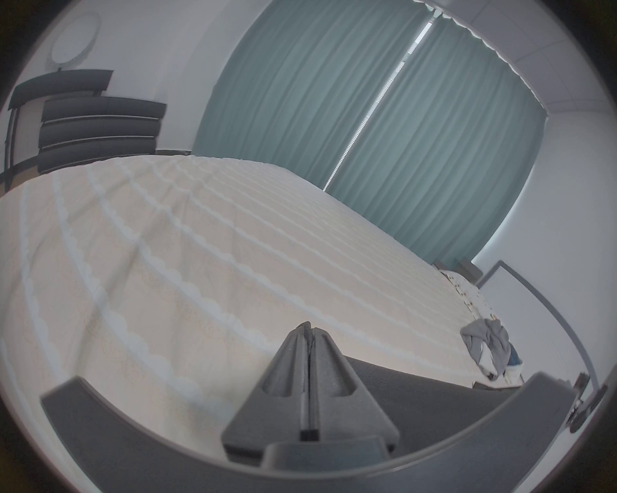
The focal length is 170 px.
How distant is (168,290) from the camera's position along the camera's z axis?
13.9 centimetres

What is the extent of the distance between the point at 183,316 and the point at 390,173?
62.07 inches

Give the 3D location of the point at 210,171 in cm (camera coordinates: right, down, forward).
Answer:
(-28.7, -22.2, 42.3)

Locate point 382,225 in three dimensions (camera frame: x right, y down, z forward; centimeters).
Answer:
(69.4, -19.9, 146.8)

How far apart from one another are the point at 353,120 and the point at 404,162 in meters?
0.558

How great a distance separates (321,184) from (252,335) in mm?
1486

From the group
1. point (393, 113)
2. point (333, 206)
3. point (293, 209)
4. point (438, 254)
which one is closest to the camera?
point (293, 209)

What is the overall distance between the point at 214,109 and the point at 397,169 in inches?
78.03

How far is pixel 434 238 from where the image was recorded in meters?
1.390

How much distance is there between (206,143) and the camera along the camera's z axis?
61.86 inches

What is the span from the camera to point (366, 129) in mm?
1171

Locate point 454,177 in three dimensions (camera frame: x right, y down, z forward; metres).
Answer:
(1.311, -0.617, 1.111)

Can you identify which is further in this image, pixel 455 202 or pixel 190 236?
pixel 455 202

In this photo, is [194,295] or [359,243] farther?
[359,243]

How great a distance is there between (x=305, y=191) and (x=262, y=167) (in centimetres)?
25.8

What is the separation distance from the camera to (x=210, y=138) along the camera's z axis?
5.037ft

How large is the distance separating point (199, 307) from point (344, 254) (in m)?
0.355

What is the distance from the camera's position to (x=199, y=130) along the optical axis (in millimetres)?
1493

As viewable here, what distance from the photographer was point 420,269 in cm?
80.8

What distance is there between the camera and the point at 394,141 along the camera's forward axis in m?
1.152

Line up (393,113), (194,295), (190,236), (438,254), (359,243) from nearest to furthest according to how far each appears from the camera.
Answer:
(194,295), (190,236), (359,243), (393,113), (438,254)

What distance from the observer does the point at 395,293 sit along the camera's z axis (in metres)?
0.401

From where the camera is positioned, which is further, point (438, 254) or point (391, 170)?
point (438, 254)
